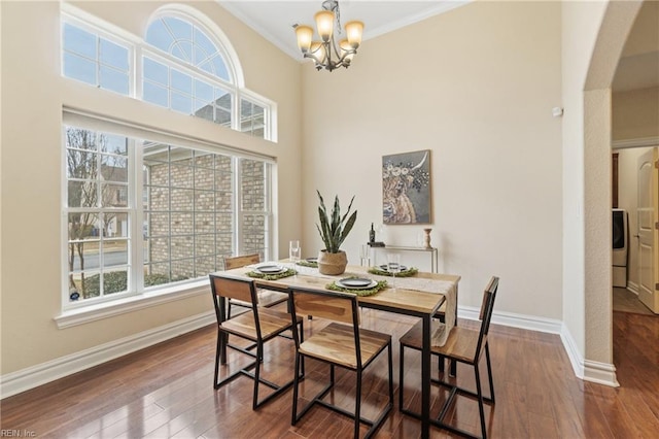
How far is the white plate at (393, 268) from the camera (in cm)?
248.2
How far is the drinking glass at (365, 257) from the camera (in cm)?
250.4
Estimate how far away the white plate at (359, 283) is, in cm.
201.0
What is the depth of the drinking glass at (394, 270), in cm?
230.9
